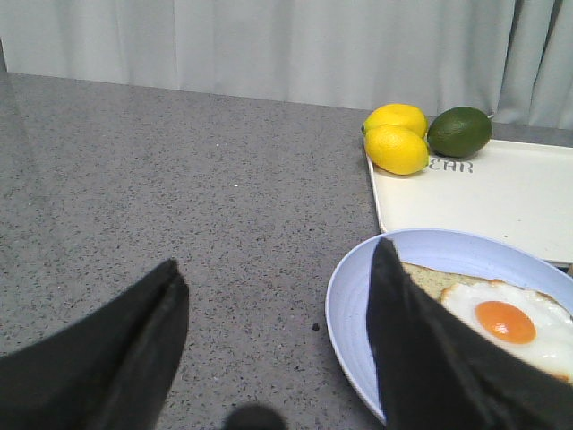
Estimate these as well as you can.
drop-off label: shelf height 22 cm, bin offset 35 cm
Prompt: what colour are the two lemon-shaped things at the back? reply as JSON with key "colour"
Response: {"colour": "yellow"}

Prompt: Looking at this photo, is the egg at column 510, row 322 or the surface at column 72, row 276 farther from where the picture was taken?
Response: the surface at column 72, row 276

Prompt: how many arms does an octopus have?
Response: An octopus has eight arms.

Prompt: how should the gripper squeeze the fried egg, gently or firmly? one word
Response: Gently

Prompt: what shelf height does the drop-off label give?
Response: The shelf height is 22 cm.

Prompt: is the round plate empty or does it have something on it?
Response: It has food on it.

